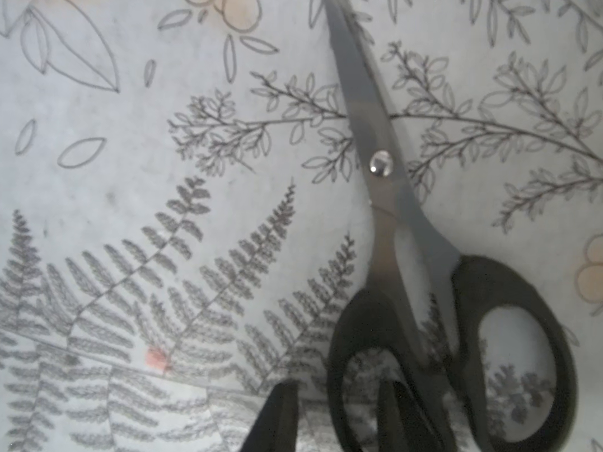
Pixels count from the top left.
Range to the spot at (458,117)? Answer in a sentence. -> The spot at (458,117) lies at roughly 8.3 cm from the camera.
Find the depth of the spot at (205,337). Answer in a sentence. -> From the lens, the spot at (205,337) is about 10.1 cm away.
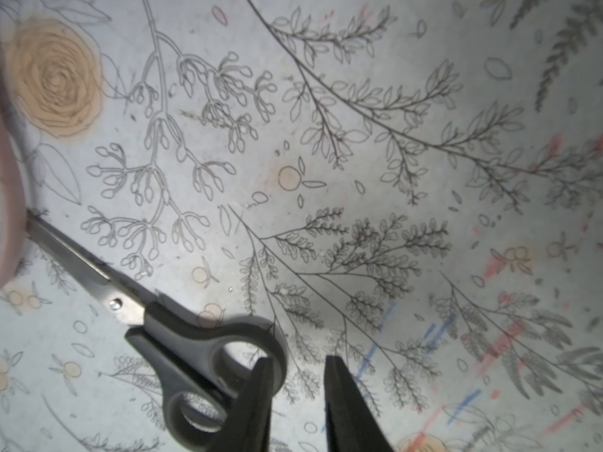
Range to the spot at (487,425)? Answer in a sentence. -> The spot at (487,425) lies at roughly 11.7 cm from the camera.
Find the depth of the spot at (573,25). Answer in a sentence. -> From the lens, the spot at (573,25) is about 8.7 cm away.
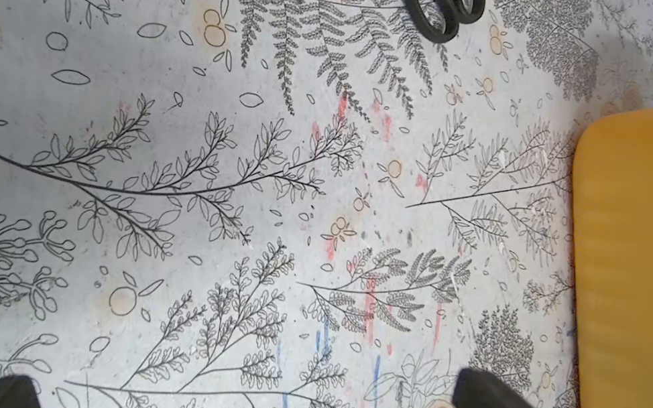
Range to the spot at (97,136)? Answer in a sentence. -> The spot at (97,136) lies at roughly 13.5 cm from the camera.
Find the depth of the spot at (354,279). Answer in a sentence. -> From the lens, the spot at (354,279) is about 21.2 cm away.
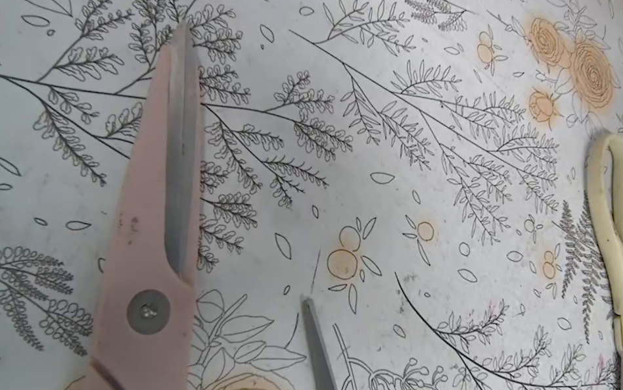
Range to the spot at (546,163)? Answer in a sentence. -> The spot at (546,163) lies at roughly 22.4 cm from the camera.
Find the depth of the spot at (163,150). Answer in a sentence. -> From the lens, the spot at (163,150) is about 14.7 cm away.
